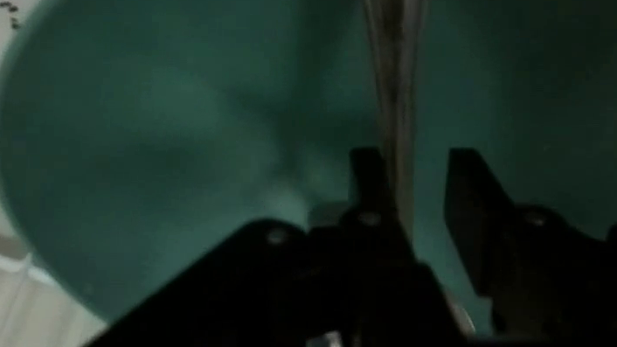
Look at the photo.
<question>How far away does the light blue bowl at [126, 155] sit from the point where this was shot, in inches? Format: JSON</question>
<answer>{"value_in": 6.0}</answer>
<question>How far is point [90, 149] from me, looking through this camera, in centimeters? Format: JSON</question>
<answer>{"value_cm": 14.1}</answer>
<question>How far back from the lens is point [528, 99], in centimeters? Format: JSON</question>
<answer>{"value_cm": 16.6}</answer>
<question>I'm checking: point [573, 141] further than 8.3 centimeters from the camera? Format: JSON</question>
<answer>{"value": true}</answer>
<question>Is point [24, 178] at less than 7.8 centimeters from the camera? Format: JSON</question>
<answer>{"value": false}</answer>
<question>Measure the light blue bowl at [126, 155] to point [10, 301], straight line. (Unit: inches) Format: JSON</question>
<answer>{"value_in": 6.8}</answer>
